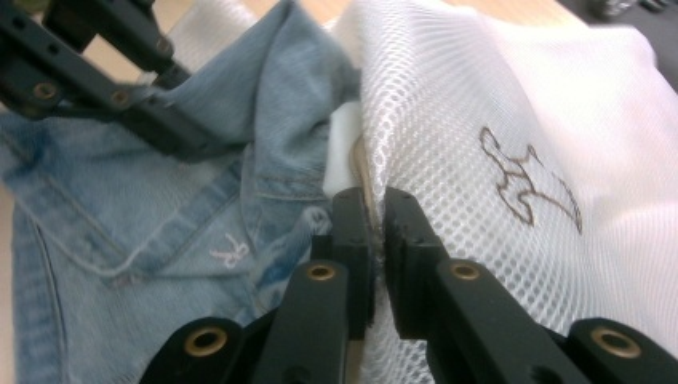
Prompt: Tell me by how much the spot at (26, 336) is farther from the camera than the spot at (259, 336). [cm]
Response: 11.3 centimetres farther.

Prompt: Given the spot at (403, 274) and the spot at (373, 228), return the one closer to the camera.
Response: That would be the spot at (403, 274).

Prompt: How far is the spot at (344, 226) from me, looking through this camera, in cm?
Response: Approximately 8.5 centimetres.

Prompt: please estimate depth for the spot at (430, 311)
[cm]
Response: The depth is 7.2 centimetres.

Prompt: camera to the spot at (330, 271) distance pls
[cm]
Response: Depth: 7.1 centimetres.

